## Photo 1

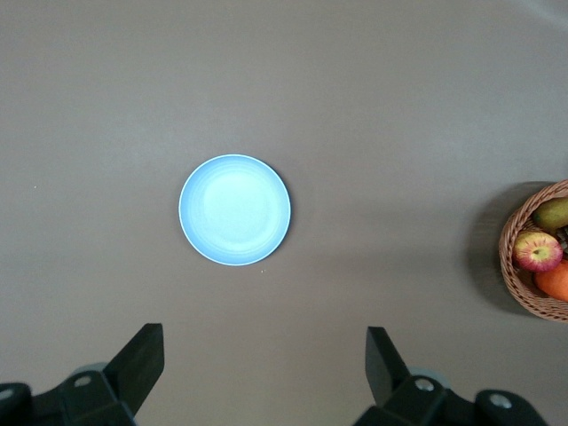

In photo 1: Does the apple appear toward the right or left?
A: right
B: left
A
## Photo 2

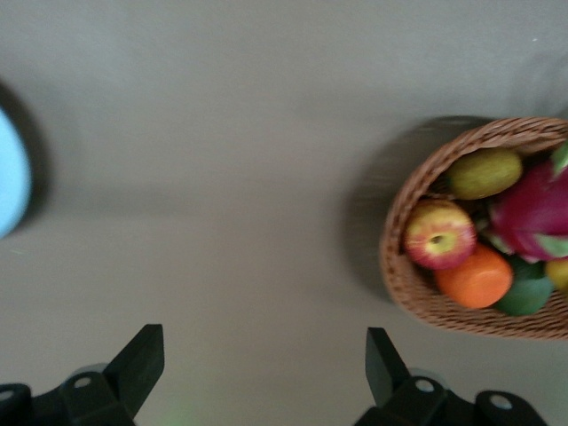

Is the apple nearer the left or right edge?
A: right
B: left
A
